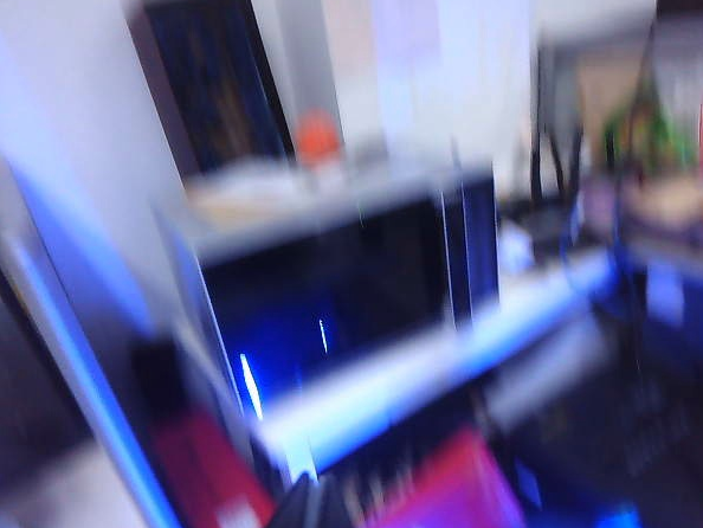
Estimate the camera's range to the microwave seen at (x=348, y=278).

72.2 centimetres from the camera.

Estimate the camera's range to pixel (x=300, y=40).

115.7 centimetres from the camera.

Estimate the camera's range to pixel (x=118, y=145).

108.7 centimetres from the camera.

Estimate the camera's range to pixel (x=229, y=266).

62.9 centimetres from the camera.

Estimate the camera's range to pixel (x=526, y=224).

108.3 centimetres from the camera.

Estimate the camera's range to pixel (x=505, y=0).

128.9 centimetres from the camera.

